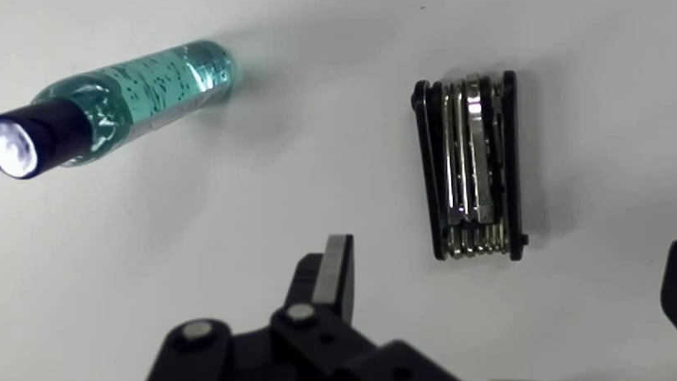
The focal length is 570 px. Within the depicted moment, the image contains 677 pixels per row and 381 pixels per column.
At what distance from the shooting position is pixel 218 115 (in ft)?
1.022

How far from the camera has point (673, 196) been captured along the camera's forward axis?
250 mm

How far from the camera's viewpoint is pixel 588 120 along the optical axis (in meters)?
0.250

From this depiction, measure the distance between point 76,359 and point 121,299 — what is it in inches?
3.10

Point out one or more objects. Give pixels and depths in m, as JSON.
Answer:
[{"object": "teal bottle", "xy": [129, 101], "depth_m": 0.230}]

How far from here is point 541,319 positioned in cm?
29.6

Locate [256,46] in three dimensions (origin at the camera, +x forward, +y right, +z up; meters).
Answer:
(0.289, -0.040, 0.072)

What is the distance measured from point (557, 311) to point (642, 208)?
0.233ft

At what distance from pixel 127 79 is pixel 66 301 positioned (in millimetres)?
235

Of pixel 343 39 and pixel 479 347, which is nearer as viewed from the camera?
pixel 343 39

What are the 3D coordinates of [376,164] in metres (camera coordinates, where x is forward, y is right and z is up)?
(0.292, 0.020, 0.013)

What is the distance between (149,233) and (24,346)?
0.169 m

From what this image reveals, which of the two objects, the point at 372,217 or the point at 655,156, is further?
the point at 372,217

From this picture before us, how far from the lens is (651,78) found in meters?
0.235

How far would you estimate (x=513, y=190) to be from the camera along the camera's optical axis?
0.249 meters

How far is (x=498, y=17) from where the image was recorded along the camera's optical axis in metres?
0.246

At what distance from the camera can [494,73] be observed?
0.256 metres

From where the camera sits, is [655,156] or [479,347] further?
[479,347]
